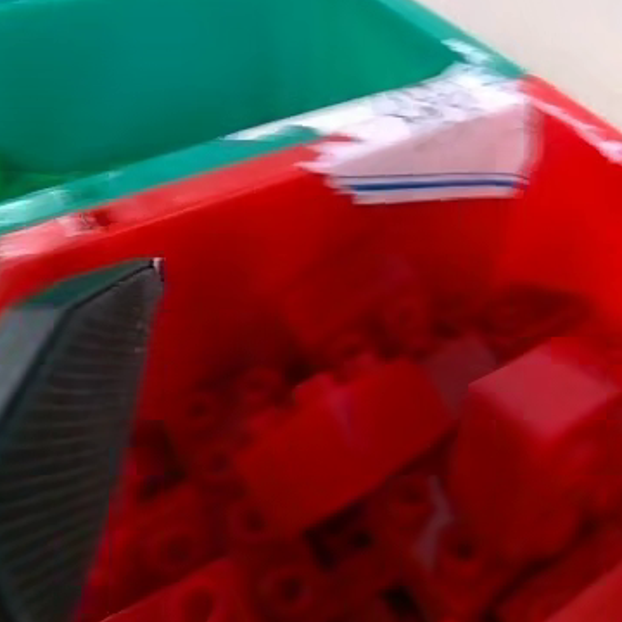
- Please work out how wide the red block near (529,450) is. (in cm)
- I'd estimate 3.0 centimetres.
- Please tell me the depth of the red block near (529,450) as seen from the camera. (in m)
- Approximately 0.139 metres.
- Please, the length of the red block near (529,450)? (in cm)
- Roughly 4.7 centimetres at its longest.
